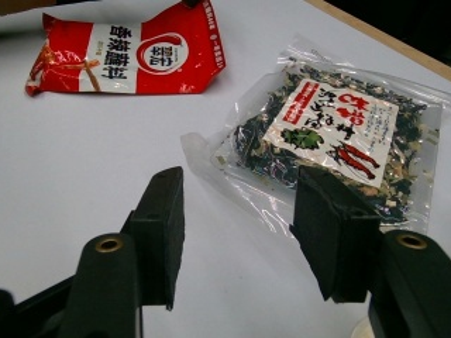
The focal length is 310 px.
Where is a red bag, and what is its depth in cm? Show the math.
Position in the image: (157, 57)
Edge pixels: (36, 61), (220, 45)
Size in the image = sqrt((220 - 36)^2 + (61 - 45)^2) = 185 px
Real size ≈ 20.6 cm
Depth = focal length * real size / size in the image = 310 * 20.6 / 185 = 34.5 cm
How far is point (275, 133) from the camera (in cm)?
26.4
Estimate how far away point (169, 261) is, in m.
0.074
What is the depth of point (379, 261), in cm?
7.0
